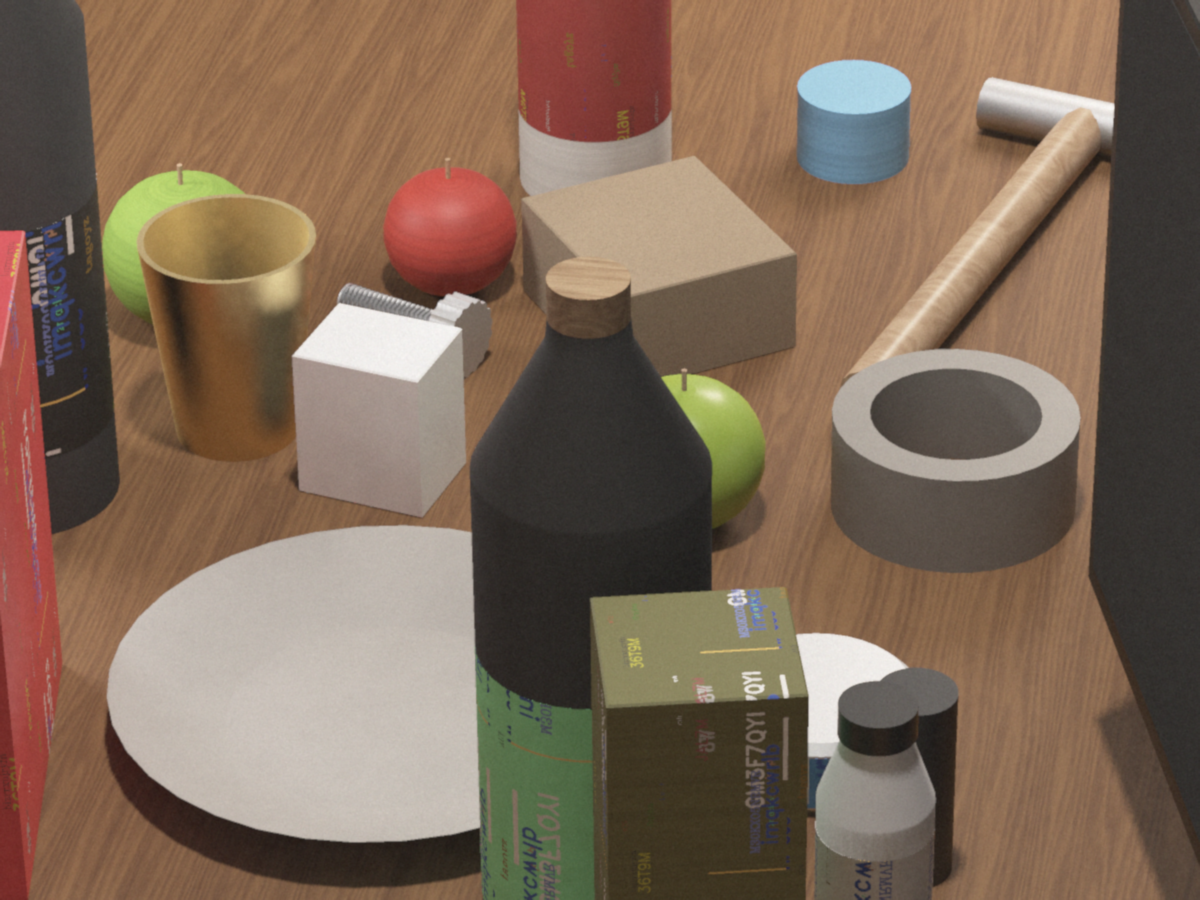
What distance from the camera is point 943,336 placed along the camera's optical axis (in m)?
2.21

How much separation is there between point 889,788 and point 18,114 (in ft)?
1.64

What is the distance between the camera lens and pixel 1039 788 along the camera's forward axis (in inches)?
75.95

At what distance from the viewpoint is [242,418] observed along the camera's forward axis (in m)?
2.13

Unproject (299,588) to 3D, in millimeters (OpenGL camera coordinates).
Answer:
(-129, -60, -2033)

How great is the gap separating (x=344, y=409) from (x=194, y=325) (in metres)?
0.08

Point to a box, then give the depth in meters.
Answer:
(379, 409), 2.080 meters

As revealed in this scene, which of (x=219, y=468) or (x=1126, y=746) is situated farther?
(x=219, y=468)

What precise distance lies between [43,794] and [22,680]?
0.08 metres

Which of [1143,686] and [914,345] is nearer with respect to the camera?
[1143,686]

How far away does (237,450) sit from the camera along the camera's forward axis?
2140 mm

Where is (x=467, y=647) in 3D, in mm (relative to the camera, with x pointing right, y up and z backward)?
(-56, -84, -2011)

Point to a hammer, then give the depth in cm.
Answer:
(1007, 214), 227.7 cm

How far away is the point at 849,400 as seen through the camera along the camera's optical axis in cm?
209.2

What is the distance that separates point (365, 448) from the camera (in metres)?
2.09

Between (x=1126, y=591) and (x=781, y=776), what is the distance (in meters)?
0.28

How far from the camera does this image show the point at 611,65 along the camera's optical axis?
2.29 metres

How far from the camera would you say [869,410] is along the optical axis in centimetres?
208.5

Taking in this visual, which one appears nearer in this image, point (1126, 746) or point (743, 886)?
point (743, 886)
